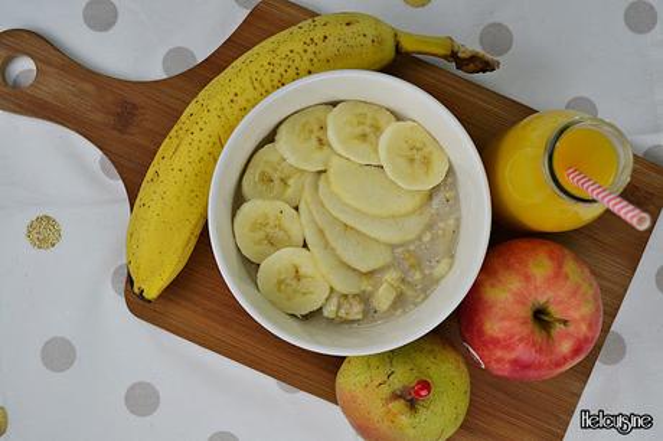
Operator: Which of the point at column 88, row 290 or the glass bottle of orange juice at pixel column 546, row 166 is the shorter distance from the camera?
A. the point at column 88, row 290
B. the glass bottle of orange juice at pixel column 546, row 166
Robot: B
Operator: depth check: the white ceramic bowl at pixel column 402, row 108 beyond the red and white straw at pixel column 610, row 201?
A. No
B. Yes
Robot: B
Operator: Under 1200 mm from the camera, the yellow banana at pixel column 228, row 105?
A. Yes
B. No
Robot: A
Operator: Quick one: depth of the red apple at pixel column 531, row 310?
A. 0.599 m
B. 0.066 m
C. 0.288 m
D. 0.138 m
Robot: A
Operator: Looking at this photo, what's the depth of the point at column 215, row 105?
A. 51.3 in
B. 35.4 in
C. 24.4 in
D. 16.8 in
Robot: C
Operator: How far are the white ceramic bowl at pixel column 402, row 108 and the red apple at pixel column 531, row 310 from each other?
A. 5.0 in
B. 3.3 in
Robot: A
